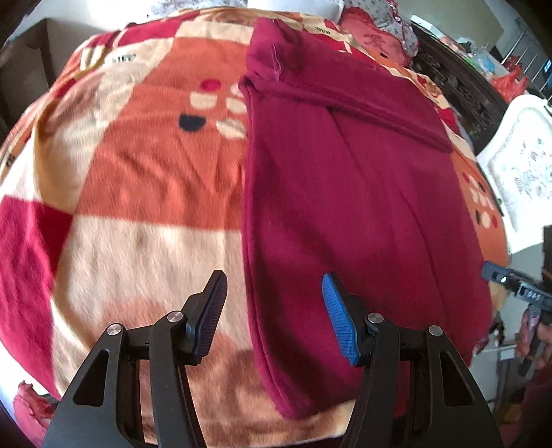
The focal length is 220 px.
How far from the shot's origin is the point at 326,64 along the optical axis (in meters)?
0.241

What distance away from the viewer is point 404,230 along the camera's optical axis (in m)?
0.182

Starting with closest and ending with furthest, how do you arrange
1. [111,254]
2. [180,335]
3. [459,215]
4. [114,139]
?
[180,335] → [111,254] → [114,139] → [459,215]

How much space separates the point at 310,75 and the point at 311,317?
274mm

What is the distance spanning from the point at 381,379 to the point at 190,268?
12.9cm

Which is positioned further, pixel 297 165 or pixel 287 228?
pixel 297 165

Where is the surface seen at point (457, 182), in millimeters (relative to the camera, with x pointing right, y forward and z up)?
(300, 258, 70)

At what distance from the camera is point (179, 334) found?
0.222ft

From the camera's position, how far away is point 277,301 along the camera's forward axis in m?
0.133

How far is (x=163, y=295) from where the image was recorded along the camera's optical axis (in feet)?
0.410

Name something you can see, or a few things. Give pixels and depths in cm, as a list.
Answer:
- patterned blanket [144,178]: 15.1 cm

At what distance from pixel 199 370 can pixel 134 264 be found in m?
0.085

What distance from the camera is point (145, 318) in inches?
4.53

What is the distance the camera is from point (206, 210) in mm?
157

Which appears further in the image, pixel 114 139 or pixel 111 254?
pixel 114 139

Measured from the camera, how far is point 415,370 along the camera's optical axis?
2.19 inches

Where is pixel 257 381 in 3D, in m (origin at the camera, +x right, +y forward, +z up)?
(-0.012, 0.117, -0.107)

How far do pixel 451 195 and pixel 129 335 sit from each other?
37.0 cm
